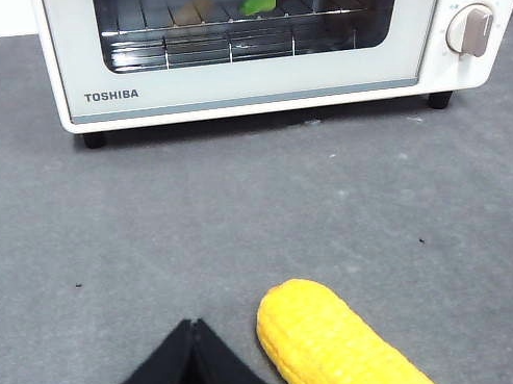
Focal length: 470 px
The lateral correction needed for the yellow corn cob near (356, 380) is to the right.
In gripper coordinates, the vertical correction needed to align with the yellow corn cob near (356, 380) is 45mm down.
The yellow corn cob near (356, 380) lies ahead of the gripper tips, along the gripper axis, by 49mm.
